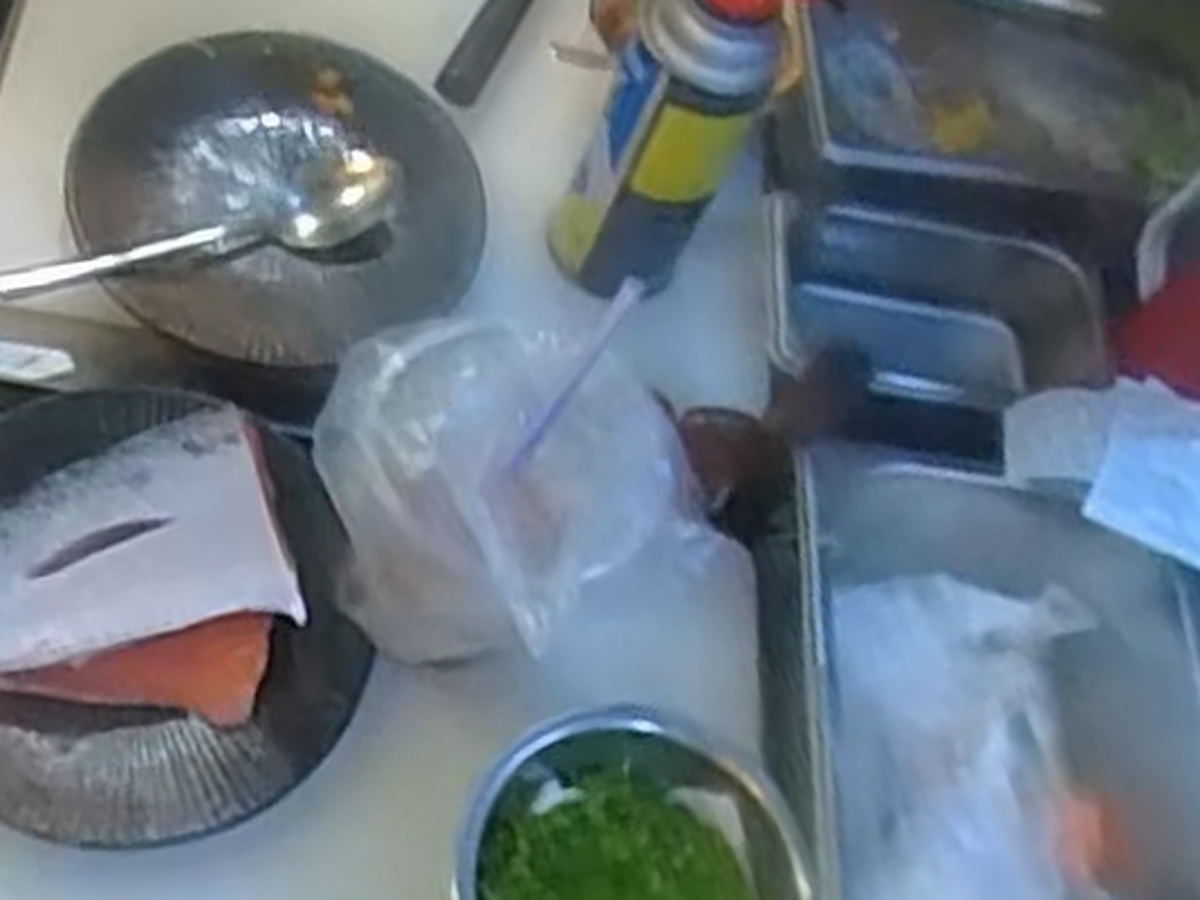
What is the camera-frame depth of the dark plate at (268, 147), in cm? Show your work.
Opposite edges: (64, 201), (486, 201)
Real span across the view: about 20.7 cm
Span in the image = 486 - 64 = 422 px
Focal length: about 1620 px
Distance = focal length * real span / span in the image = 1620 * 20.7 / 422 = 79.5 cm
